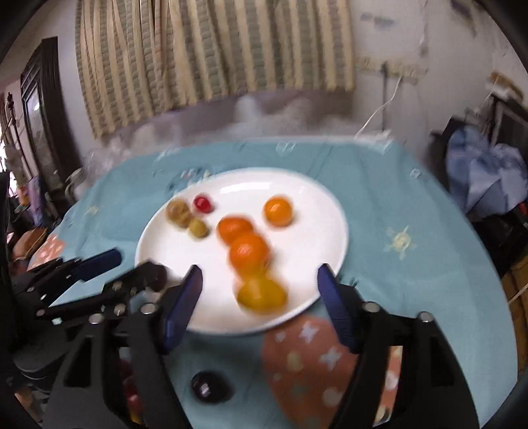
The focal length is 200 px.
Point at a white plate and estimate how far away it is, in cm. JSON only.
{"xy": [316, 239], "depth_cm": 22.8}
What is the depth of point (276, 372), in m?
0.132
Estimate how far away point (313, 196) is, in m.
0.266
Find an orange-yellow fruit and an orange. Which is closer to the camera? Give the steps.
Orange-yellow fruit: pixel (248, 250), depth: about 18.8 cm
Orange: pixel (230, 227), depth: about 22.1 cm
Comparison: 18.8 < 22.1
Closer: orange-yellow fruit
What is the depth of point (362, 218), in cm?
24.6
